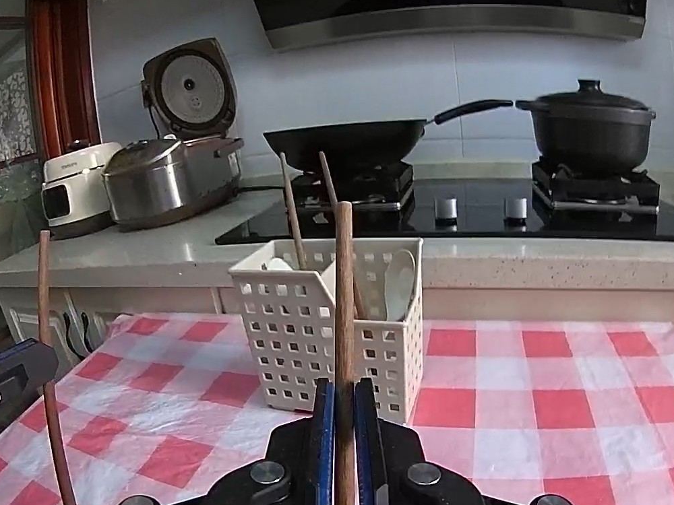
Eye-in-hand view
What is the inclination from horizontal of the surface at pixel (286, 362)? Approx. 89°.
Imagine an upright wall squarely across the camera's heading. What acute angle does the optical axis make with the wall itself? Approx. 72°.
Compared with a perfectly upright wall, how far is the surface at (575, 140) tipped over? Approx. 12°.
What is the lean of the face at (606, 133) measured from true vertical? Approx. 13°.
